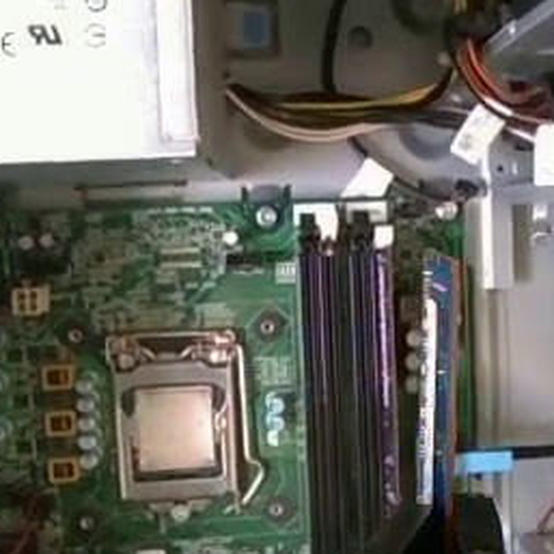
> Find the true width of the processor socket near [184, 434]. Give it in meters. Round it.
0.05
